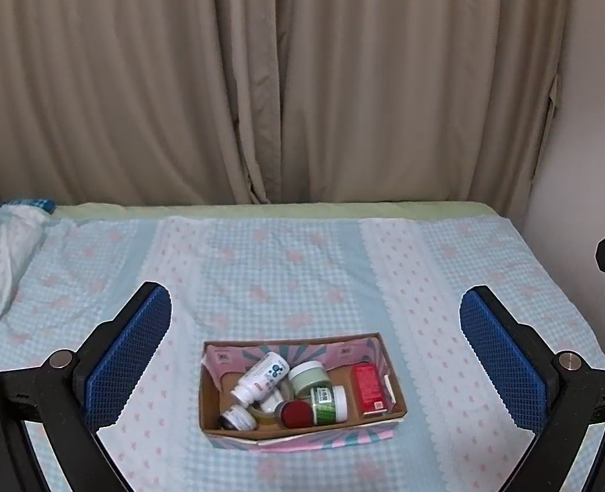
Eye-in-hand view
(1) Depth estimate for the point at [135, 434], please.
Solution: Roughly 51 cm.
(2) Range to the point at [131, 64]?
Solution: Roughly 71 cm.
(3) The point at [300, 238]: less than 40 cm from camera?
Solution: Nope.
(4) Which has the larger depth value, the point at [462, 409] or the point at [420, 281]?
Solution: The point at [420, 281].
